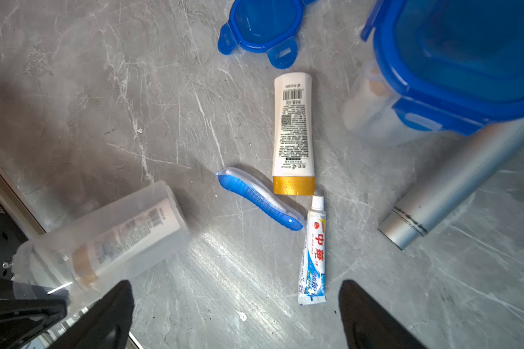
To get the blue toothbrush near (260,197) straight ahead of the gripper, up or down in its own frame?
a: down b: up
a
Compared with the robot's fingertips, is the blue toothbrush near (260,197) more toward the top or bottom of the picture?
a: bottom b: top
b
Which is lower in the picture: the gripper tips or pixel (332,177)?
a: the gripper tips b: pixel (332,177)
a
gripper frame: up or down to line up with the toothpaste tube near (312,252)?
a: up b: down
b
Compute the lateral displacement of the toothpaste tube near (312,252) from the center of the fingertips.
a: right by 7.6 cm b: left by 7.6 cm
a
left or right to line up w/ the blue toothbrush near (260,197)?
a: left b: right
b
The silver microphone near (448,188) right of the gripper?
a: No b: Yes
b
